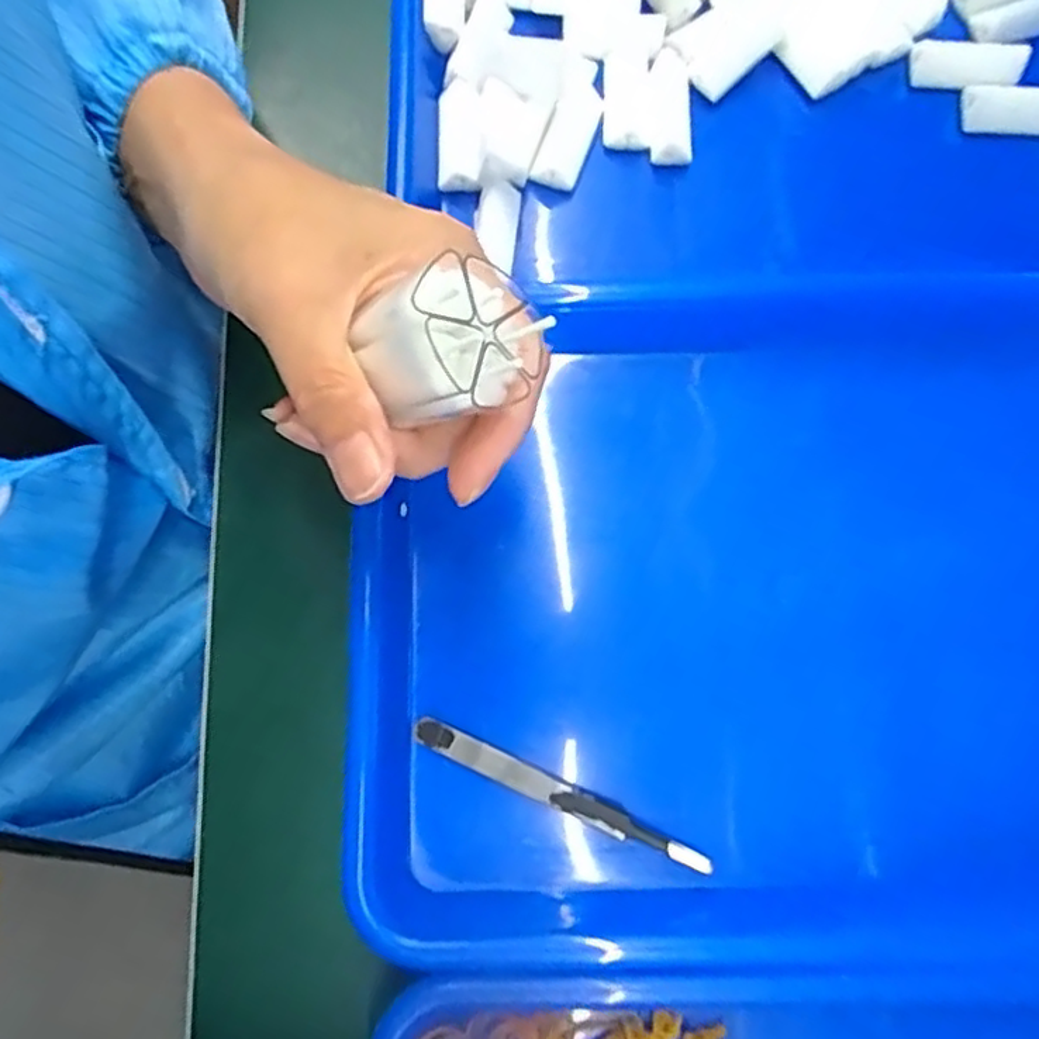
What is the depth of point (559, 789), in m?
0.28
